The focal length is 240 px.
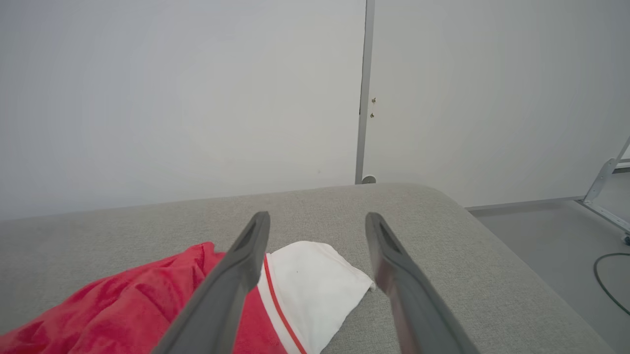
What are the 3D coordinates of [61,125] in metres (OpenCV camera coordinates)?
(-0.539, -0.111, 0.496)

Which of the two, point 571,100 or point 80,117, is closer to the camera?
point 80,117

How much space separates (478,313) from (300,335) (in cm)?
18.0

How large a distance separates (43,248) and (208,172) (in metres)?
0.316

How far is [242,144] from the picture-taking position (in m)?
0.574

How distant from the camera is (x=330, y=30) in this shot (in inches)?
19.31

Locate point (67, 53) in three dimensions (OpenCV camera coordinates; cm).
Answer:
(-47.5, -23.9, 44.2)

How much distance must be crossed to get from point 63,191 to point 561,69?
1332 mm

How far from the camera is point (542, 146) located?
758 mm

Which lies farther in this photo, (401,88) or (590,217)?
(590,217)

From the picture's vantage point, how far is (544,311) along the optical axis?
241 mm

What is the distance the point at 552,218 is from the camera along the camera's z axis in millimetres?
946

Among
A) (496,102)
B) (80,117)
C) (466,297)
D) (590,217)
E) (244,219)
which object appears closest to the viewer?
(466,297)

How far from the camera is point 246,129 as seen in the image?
558 millimetres

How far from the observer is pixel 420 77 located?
0.616m

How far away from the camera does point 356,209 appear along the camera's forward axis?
398 millimetres

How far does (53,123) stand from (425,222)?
2.471 feet

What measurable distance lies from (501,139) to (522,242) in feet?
1.319

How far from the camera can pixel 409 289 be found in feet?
0.241

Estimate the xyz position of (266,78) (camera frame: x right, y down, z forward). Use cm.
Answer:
(-10.3, -20.9, 51.6)

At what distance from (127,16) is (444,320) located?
0.627m

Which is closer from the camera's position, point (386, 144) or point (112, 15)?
point (112, 15)

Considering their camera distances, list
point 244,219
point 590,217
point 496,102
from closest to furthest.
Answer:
point 244,219 < point 496,102 < point 590,217
